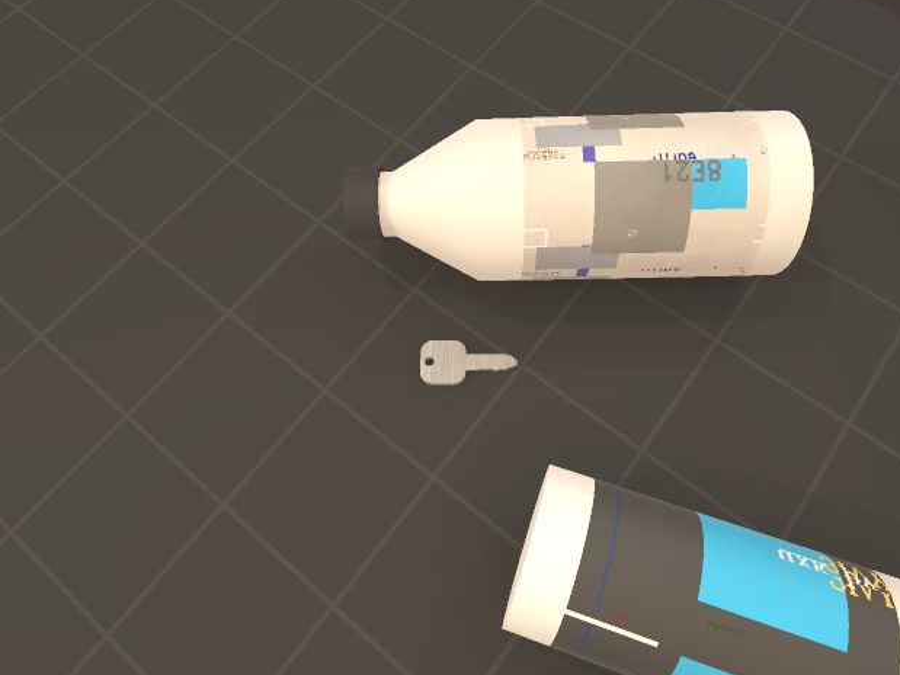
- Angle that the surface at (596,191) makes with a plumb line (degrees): 61
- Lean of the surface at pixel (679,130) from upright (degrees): 75
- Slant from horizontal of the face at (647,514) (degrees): 43
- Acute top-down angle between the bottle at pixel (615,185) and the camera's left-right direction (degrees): 0
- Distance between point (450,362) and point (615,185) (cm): 9.6
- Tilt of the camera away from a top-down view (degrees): 22
